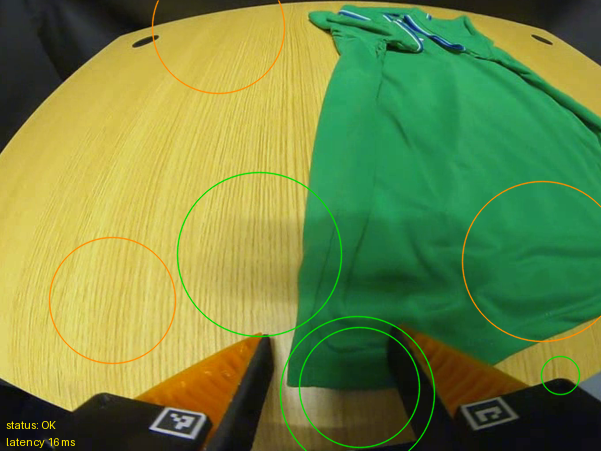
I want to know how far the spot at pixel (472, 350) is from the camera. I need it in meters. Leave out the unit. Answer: 0.122
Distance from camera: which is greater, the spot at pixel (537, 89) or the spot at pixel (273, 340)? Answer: spot at pixel (537, 89)
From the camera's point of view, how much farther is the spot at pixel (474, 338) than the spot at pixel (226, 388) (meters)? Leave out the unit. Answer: 0.038
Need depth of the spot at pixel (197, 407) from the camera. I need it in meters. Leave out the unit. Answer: 0.073
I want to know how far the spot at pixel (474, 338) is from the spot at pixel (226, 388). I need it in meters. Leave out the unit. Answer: 0.129
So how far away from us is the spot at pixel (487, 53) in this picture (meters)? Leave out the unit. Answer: 0.259
